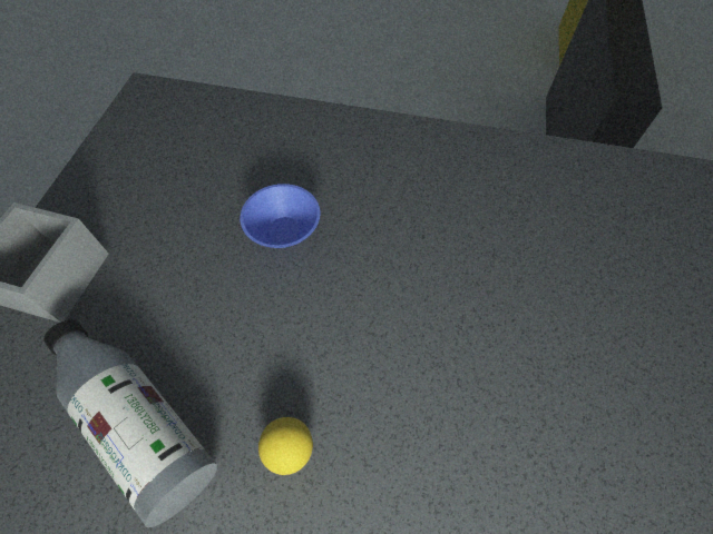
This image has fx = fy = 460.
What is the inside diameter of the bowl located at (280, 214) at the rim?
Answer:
Around 75 millimeters.
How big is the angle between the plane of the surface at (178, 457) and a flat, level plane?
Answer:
Around 33°.
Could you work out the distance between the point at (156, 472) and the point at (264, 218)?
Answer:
Around 262 millimeters.
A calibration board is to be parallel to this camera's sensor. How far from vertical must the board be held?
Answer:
Around 59°.
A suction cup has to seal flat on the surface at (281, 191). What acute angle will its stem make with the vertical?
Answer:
Around 53°.
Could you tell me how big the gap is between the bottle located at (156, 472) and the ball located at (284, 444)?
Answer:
Around 32 millimeters.
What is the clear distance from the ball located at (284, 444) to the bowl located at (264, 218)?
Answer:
Around 160 millimeters.
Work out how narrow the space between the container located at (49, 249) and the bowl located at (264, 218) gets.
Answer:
Around 143 millimeters.
